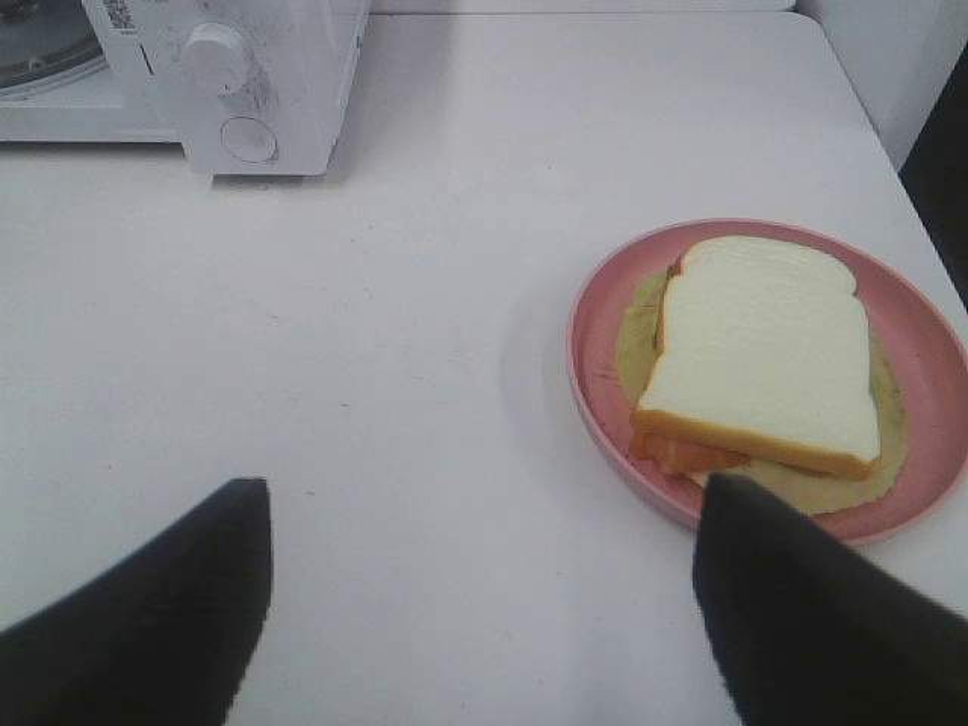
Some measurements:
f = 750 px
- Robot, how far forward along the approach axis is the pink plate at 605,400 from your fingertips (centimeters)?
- roughly 27.1 centimetres
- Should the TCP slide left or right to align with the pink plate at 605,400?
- right
